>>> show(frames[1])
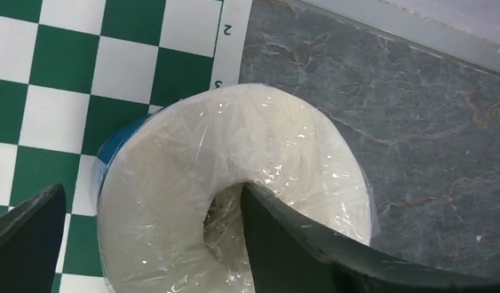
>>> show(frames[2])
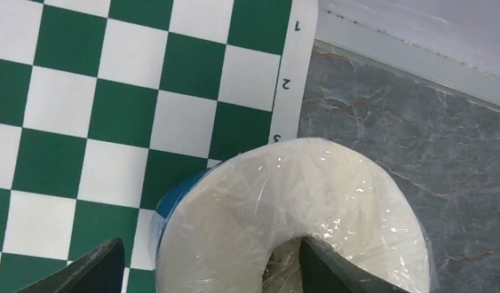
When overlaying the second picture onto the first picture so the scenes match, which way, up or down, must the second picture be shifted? Up
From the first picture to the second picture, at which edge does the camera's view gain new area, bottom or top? Top
